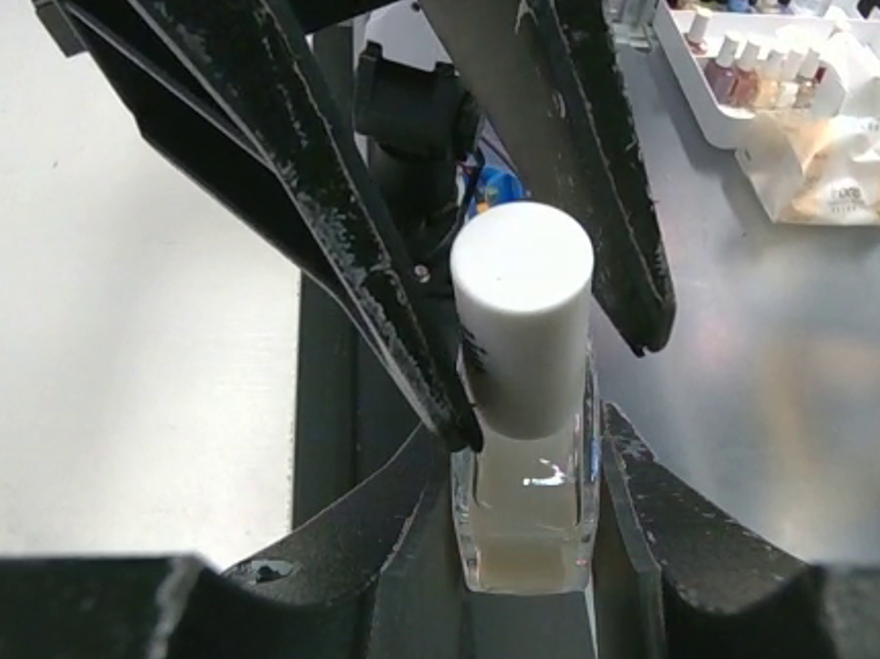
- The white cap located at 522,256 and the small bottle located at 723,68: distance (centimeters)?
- Close to 74.8 centimeters.
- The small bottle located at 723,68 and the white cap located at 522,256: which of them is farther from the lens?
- The small bottle is the farther one.
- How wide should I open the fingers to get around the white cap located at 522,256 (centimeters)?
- It's about 1.6 centimeters across.
